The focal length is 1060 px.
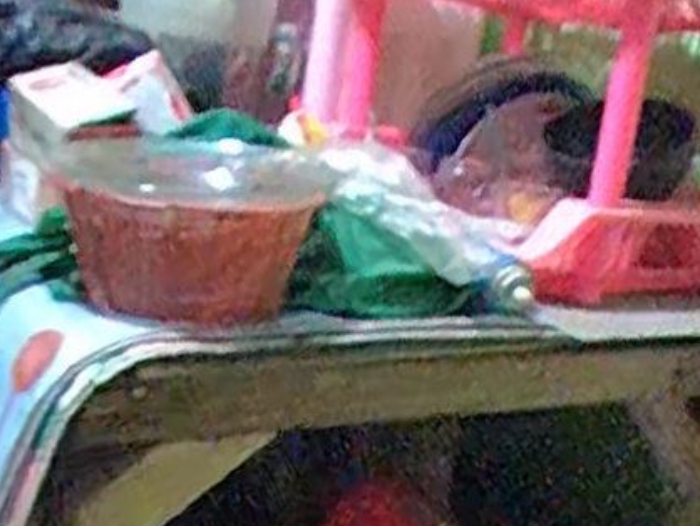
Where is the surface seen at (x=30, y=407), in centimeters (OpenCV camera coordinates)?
(-20.5, 9.3, 69.4)

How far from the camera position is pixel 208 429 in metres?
0.754

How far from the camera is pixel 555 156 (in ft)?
3.392

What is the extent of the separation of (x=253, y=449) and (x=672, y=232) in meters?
0.431

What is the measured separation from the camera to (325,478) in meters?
0.848

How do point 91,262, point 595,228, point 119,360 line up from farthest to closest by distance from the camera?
point 595,228 → point 91,262 → point 119,360

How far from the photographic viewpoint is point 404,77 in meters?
1.235

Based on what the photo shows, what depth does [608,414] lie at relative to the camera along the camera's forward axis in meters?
0.954

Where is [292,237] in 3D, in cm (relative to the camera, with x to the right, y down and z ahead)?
(-4.3, -2.0, 79.8)

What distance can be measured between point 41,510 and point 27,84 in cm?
49.1

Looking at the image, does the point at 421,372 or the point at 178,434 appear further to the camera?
the point at 421,372

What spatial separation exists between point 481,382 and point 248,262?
0.754ft

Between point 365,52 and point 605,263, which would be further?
point 365,52

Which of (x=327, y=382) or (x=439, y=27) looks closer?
(x=327, y=382)

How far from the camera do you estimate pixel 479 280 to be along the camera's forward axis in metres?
0.830

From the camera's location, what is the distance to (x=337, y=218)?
81.6 cm

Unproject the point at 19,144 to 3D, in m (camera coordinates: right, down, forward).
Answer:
(-0.330, -0.118, 1.071)

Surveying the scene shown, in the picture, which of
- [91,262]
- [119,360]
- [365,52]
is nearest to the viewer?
[119,360]

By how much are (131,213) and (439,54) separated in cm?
62.4

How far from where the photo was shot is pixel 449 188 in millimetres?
1134

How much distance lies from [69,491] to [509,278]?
36.6 centimetres

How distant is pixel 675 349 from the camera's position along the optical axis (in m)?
0.943

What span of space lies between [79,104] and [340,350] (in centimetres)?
50.0
